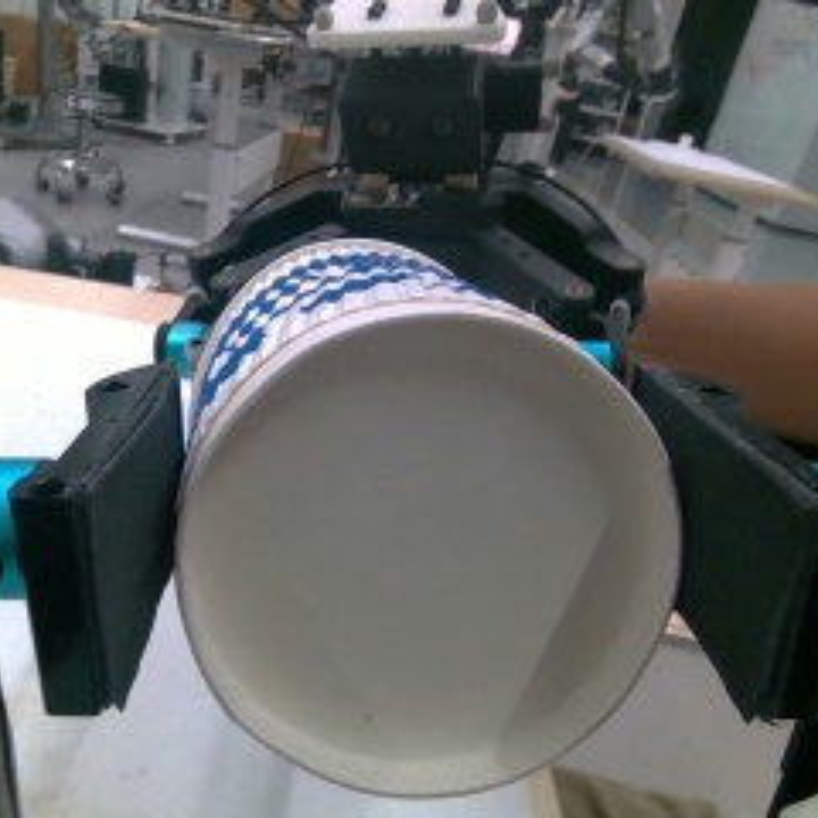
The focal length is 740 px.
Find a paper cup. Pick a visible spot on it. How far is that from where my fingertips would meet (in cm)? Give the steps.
Where the fingertips would meet: at (406, 449), depth ≈ 11.2 cm
Paper cup: at (431, 523), depth ≈ 8.4 cm
Forward = object depth - fingertip depth = 8.4 - 11.2 = -2.8 cm
Right of the fingertips ≈ 0.0 cm
Down from the fingertips ≈ 0.7 cm
Total distance = √(forward² + right² + down²) = √((-2.8)² + 0.0² + 0.7²) = 2.9 cm
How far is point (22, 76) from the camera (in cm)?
475.7
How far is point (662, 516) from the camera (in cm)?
8.5
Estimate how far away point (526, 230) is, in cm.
21.9
